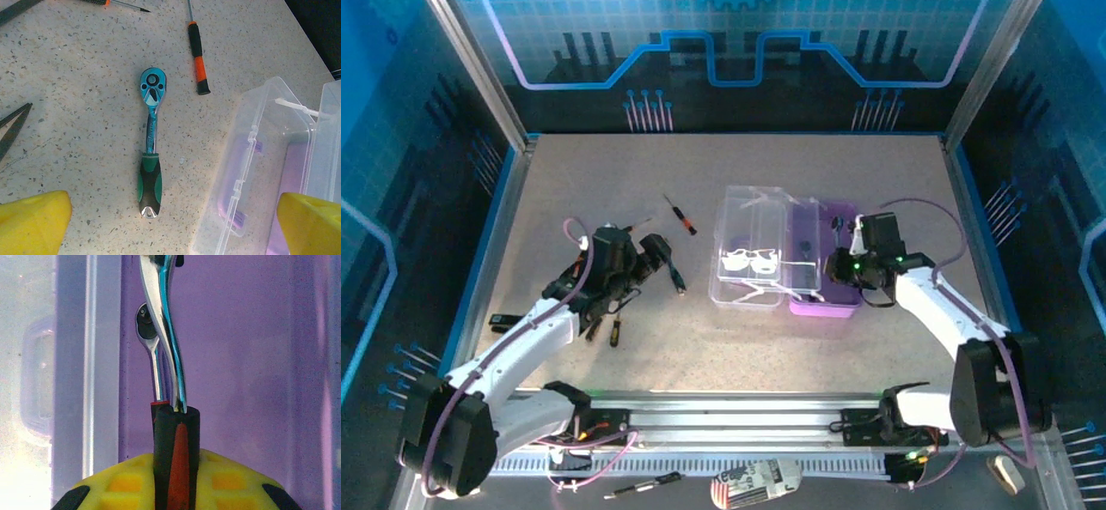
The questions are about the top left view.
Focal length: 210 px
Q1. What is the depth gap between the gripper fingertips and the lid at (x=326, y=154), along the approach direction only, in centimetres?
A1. 10

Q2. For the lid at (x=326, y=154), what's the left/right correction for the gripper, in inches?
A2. 6 right

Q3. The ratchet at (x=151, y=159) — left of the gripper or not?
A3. yes

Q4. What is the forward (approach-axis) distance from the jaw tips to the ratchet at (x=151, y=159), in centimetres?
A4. 10

